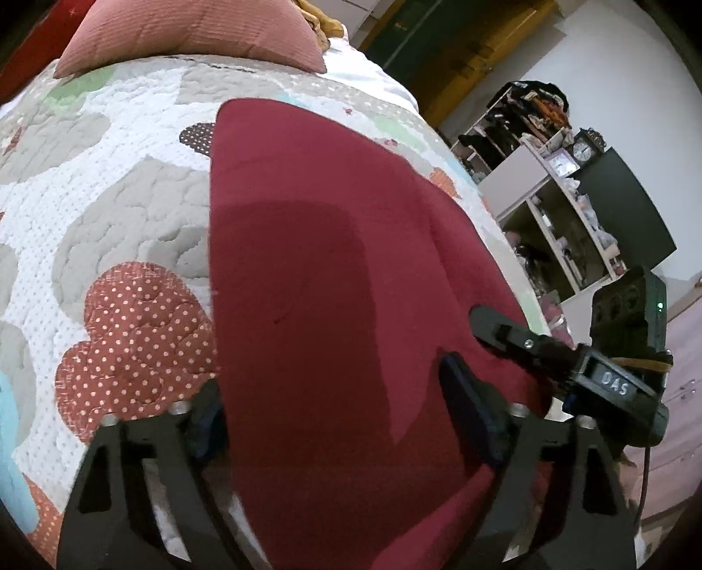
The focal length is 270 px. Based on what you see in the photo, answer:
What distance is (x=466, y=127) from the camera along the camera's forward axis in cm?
191.7

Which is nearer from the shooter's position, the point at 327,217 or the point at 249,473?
the point at 249,473

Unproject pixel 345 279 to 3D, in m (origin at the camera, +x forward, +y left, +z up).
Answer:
(0.098, 0.000, 0.003)

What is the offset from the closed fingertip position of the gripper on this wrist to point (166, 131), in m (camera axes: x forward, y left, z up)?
(0.020, 0.142, 0.157)

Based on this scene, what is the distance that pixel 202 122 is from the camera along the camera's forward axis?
0.172 metres

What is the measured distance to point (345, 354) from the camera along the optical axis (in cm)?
8.6

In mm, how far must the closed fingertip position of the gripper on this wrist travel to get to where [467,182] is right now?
385

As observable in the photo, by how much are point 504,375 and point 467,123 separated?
2.517m

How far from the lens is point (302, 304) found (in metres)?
0.088

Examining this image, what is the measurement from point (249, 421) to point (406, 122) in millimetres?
483

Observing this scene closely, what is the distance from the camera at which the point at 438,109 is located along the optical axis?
1992mm

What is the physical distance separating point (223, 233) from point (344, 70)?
0.563 meters

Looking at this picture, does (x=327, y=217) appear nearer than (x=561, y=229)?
Yes

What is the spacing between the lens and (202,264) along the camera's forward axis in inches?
4.84

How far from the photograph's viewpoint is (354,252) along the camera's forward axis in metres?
0.105

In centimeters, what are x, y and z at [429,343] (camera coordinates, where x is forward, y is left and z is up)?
(10.5, -3.4, -2.3)

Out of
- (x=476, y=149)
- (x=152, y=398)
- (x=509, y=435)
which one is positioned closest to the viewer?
(x=509, y=435)

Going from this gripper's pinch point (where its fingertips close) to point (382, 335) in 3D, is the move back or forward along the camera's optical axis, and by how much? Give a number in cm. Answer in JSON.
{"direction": "back", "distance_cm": 3.5}

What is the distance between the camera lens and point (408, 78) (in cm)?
226.2

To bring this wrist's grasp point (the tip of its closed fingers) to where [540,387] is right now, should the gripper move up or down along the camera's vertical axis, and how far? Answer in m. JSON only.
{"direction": "down", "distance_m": 0.028}

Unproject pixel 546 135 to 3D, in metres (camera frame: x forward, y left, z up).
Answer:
(1.235, -1.351, 1.022)

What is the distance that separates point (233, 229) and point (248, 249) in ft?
0.036

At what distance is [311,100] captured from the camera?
27.7 cm

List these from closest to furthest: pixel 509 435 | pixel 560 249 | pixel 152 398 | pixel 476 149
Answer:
pixel 509 435 → pixel 152 398 → pixel 560 249 → pixel 476 149

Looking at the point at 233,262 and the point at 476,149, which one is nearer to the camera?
the point at 233,262

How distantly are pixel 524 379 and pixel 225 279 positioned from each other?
0.163 m

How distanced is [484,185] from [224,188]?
5.732 ft
